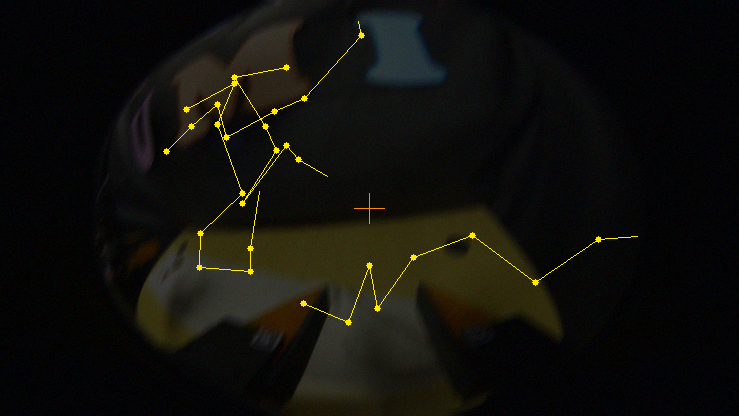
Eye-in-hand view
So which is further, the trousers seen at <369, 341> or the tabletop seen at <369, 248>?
The tabletop
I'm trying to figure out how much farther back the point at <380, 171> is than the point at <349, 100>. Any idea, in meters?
0.075 m
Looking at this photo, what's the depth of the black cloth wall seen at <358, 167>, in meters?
0.312 m
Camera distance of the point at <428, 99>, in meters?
0.244 m
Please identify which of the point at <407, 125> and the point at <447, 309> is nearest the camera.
The point at <447, 309>
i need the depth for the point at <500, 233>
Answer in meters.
0.334 m
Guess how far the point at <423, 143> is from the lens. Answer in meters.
0.290 m
